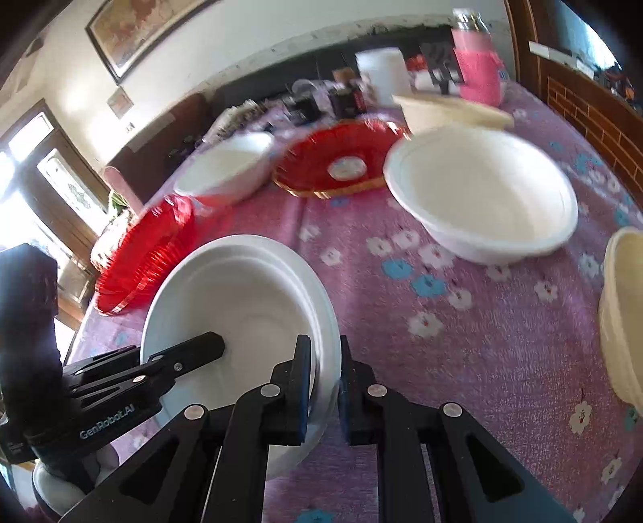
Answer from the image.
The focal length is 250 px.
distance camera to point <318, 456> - 4.7 inches
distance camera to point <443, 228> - 4.7 inches
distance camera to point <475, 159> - 6.7 inches
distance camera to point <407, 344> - 5.6 inches
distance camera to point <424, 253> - 6.8 inches
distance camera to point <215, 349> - 5.7 inches
